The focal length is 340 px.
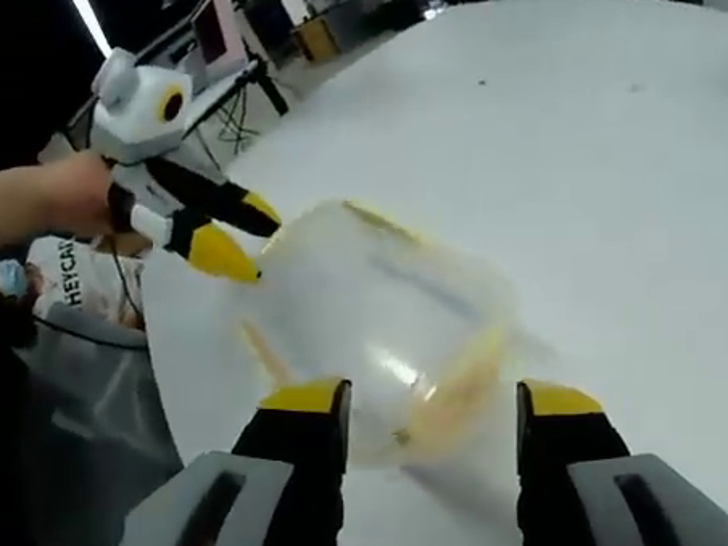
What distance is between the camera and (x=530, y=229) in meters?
0.235

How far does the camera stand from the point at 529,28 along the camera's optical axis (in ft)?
1.597

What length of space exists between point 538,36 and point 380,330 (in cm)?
58.2

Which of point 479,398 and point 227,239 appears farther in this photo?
point 227,239

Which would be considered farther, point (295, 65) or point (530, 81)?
point (295, 65)

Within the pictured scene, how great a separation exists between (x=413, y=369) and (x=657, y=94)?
15.40 inches

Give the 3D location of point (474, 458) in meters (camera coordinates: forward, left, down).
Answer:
(0.166, -0.057, 0.107)

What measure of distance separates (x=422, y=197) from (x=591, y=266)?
0.172 metres

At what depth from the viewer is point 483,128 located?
33.9 centimetres

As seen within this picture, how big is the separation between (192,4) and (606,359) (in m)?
6.437

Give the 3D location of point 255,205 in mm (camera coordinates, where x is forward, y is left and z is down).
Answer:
(259, 87, -51)

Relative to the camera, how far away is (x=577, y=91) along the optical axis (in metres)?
0.305

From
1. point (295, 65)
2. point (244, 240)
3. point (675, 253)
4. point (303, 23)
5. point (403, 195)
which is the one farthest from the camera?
point (295, 65)

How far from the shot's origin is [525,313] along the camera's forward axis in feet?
0.659

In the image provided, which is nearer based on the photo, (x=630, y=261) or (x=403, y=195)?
(x=630, y=261)

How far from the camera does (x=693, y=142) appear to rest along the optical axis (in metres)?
0.185

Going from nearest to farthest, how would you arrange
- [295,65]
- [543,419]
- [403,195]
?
[543,419]
[403,195]
[295,65]

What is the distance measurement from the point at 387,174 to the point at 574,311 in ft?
0.826

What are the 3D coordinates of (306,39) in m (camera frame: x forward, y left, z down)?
(4.078, 0.977, -3.305)

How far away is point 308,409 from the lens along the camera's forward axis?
96 mm

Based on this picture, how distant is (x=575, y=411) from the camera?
0.252ft

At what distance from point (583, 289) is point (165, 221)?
0.270m

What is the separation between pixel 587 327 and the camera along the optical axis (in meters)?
0.173
